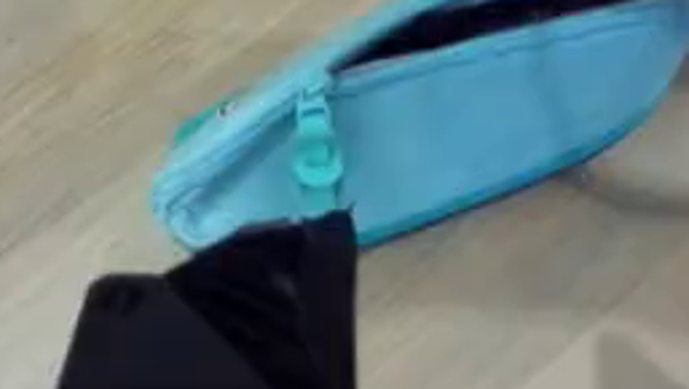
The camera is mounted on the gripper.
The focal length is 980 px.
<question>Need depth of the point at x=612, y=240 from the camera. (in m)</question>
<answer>0.425 m</answer>
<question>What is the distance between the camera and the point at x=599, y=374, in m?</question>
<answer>0.408 m</answer>
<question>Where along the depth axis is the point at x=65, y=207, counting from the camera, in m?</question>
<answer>0.434 m</answer>
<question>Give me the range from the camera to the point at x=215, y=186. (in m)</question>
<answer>0.362 m</answer>
